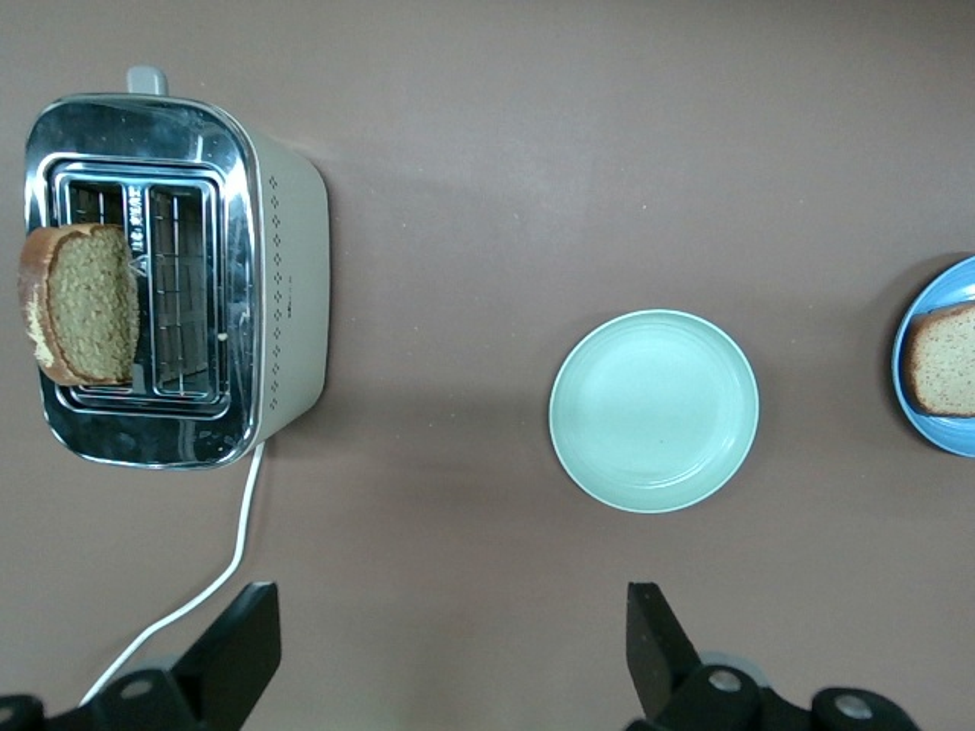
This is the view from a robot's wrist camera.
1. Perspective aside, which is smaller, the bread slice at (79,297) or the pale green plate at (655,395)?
bread slice
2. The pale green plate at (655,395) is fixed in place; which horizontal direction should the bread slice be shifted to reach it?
right
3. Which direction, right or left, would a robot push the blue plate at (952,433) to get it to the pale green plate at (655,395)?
left
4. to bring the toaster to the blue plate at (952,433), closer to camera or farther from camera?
farther
